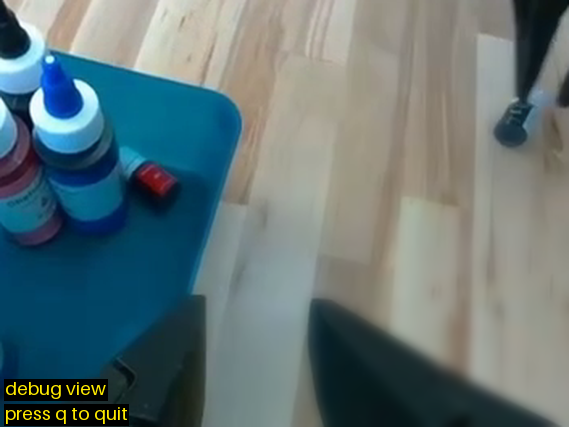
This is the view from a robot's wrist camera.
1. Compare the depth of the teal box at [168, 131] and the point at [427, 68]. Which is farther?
The point at [427, 68] is the more distant one.
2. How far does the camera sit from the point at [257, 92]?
Estimated at 33.5 centimeters.
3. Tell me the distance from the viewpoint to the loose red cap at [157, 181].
Looks like 27.6 centimeters.
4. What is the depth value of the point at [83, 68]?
23.8 centimeters from the camera.
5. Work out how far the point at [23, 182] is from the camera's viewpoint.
21.2 centimeters or so.
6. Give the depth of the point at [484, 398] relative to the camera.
Around 6.9 centimeters.
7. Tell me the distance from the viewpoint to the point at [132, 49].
About 33.3 centimeters.
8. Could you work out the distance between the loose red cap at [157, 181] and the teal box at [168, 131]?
About 2.8 centimeters, straight-line.
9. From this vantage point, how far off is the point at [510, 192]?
Roughly 33.5 centimeters.
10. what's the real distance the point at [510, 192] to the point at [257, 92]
The distance is about 16.6 centimeters.
